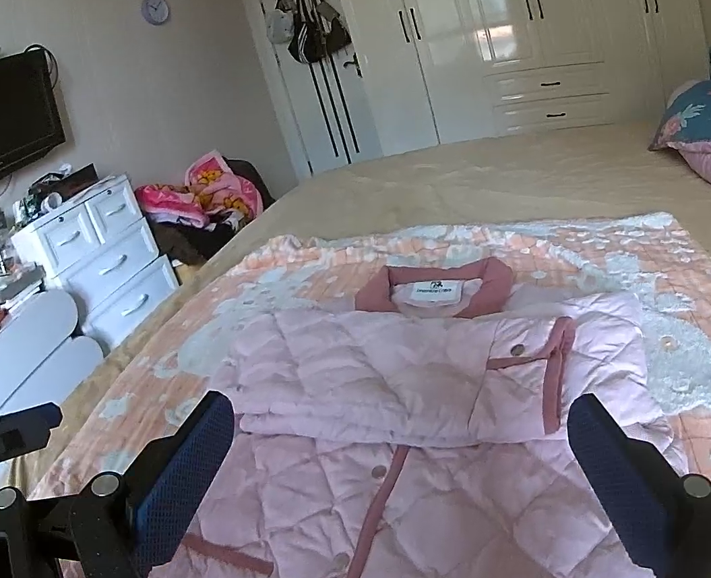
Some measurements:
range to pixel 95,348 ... 133.8 cm
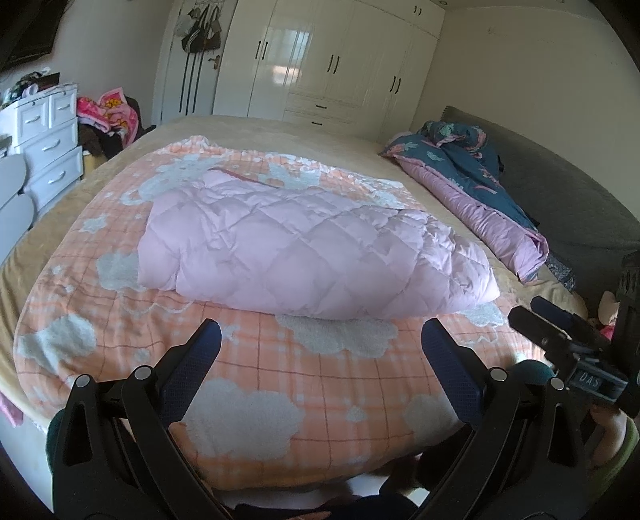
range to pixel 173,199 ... 28.5 cm
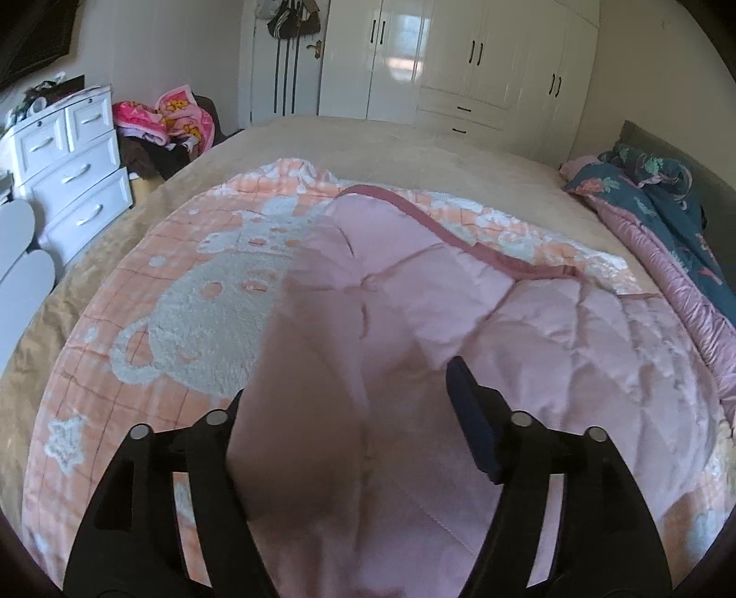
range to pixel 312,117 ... 115.7 cm
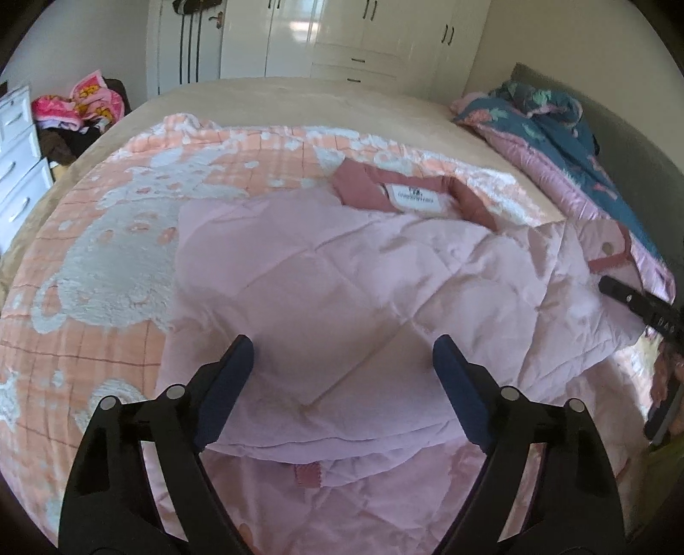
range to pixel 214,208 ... 19.0 cm
